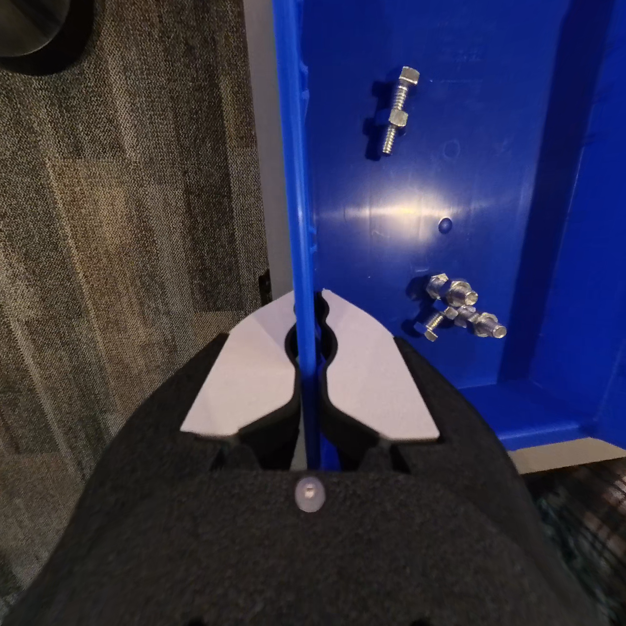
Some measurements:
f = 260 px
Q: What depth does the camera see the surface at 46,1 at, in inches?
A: The depth is 23.4 inches.
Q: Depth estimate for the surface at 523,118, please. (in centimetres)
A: 16.1 centimetres.
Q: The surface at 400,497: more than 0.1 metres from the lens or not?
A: no
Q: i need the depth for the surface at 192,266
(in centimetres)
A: Around 86.7 centimetres.
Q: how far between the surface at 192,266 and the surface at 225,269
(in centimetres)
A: I get 10.4 centimetres.
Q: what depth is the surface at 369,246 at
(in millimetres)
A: I'd estimate 173 millimetres.
